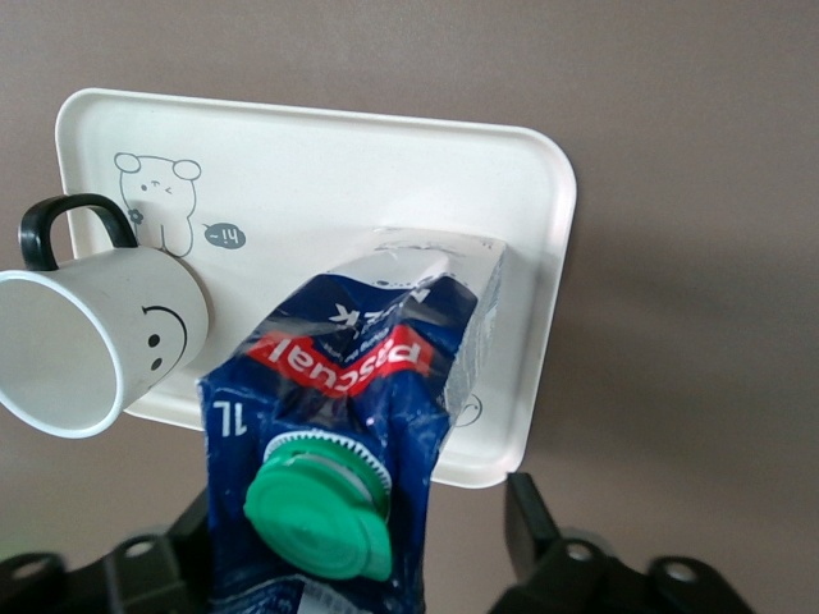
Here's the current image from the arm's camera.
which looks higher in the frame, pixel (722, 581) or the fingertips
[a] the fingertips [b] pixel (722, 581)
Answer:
[a] the fingertips
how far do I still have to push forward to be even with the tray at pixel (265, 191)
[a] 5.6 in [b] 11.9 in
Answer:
[a] 5.6 in
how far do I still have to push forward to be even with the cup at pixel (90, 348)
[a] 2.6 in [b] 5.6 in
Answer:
[b] 5.6 in
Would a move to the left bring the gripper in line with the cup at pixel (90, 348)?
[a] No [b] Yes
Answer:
[b] Yes
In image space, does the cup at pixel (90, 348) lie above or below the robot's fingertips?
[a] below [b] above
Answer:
[b] above
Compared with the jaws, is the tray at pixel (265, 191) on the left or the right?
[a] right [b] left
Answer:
[b] left
